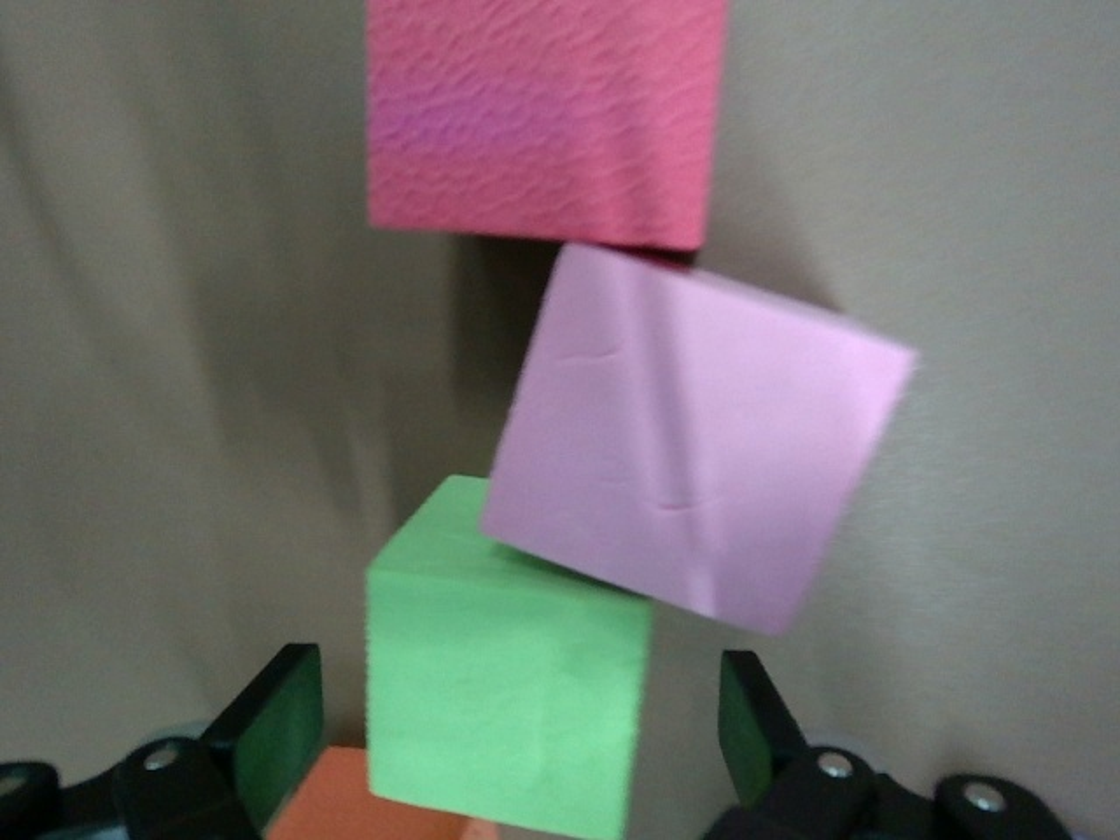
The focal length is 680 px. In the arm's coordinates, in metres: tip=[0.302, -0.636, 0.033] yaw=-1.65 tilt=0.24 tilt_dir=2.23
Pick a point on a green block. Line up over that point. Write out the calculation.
Green block: pixel (504, 692)
Where the gripper would land: (522, 683)
Error right in the image ≈ 0.001 m
Error up in the image ≈ 0.010 m
Image right, in the arm's axes = (cos(yaw), sin(yaw)) = (cos(-1.65), sin(-1.65)) = (-0.079, -0.997)
Image up, in the arm's axes = (-sin(yaw), cos(yaw)) = (0.997, -0.079)
Move = error right × image right + error up × image up = 0.001 × (-0.079, -0.997) + 0.010 × (0.997, -0.079) = (0.010, -0.002) m
Goal = tip + move = (0.302, -0.636) + (0.010, -0.002) = (0.312, -0.638) m
Distance to move = √(0.010² + (-0.002)²) = 0.010 m
Lined up before the move (within 0.02 m)? 0.010 < 0.02, so yes
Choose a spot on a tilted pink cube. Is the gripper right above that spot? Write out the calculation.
Tilted pink cube: pixel (699, 436)
Where the gripper would land: (522, 683)
Error right in the image ≈ 0.040 m
Error up in the image ≈ 0.068 m
Image right, in the arm's axes = (cos(yaw), sin(yaw)) = (cos(-1.65), sin(-1.65)) = (-0.079, -0.997)
Image up, in the arm's axes = (-sin(yaw), cos(yaw)) = (0.997, -0.079)
Move = error right × image right + error up × image up = 0.040 × (-0.079, -0.997) + 0.068 × (0.997, -0.079) = (0.065, -0.045) m
Goal = tip + move = (0.302, -0.636) + (0.065, -0.045) = (0.367, -0.681) m
Distance to move = √(0.065² + (-0.045)²) = 0.079 m
Lined up (within 0.02 m)? 0.079 ≥ 0.02, so no
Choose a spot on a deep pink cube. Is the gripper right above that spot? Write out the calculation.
Deep pink cube: pixel (543, 112)
Where the gripper would land: (522, 683)
Error right in the image ≈ 0.012 m
Error up in the image ≈ 0.124 m
Image right, in the arm's axes = (cos(yaw), sin(yaw)) = (cos(-1.65), sin(-1.65)) = (-0.079, -0.997)
Image up, in the arm's axes = (-sin(yaw), cos(yaw)) = (0.997, -0.079)
Move = error right × image right + error up × image up = 0.012 × (-0.079, -0.997) + 0.124 × (0.997, -0.079) = (0.123, -0.022) m
Goal = tip + move = (0.302, -0.636) + (0.123, -0.022) = (0.425, -0.658) m
Distance to move = √(0.123² + (-0.022)²) = 0.125 m
Lined up (within 0.02 m)? 0.125 ≥ 0.02, so no
